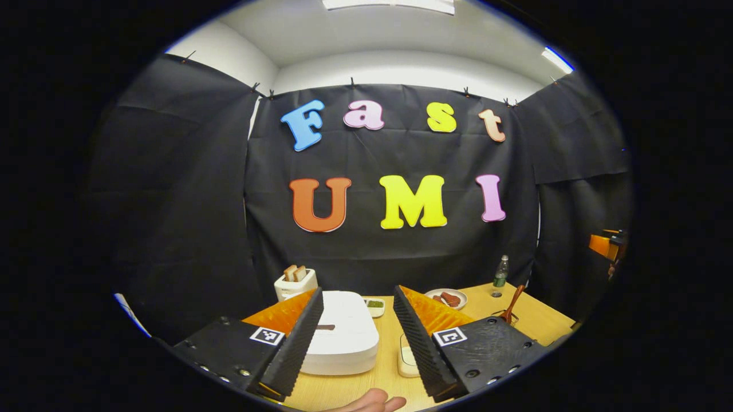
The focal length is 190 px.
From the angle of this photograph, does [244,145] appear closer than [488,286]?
No

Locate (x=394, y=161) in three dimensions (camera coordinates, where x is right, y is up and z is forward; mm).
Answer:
(153, 279, 929)

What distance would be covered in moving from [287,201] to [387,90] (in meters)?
0.99

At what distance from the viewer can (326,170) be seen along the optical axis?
923 mm

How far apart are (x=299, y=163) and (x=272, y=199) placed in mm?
267

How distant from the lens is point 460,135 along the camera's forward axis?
0.93 m

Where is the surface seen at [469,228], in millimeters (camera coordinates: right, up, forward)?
(566, -123, 876)

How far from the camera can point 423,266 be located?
873mm

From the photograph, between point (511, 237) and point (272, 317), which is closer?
point (272, 317)

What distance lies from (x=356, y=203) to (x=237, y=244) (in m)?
0.68

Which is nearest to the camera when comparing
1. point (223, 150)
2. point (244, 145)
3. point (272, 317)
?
point (272, 317)

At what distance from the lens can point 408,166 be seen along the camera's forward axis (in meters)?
0.93

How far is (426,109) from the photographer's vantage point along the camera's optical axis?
93.0 cm

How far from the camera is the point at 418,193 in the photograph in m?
0.92

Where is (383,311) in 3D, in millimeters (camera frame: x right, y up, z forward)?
(73, -472, 624)

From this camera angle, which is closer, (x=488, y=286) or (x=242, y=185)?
(x=488, y=286)

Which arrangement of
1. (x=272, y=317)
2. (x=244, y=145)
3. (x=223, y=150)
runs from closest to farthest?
(x=272, y=317) → (x=223, y=150) → (x=244, y=145)

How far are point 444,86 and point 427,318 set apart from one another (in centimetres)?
148.0

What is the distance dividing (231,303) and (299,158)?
97.7 centimetres

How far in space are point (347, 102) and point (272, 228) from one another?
944mm

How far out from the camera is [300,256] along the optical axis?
88.2 cm

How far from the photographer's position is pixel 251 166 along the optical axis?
0.90 meters

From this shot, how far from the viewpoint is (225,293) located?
2.024 feet
